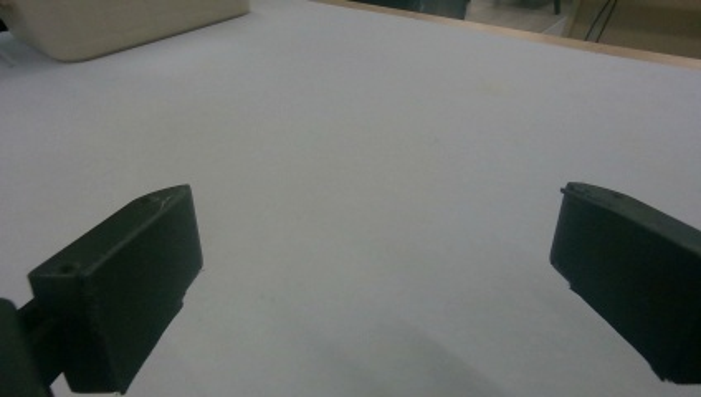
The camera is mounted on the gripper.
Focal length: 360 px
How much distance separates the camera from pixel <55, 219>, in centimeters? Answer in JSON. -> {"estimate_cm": 19.1}
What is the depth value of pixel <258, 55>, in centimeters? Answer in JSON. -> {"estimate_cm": 36.9}
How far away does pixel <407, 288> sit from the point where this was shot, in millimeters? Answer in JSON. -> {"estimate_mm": 150}
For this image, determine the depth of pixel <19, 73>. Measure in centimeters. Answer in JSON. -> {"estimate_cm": 35.0}
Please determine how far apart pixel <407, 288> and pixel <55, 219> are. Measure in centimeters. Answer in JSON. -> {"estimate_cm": 18.9}
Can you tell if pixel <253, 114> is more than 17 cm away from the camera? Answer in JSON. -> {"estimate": true}
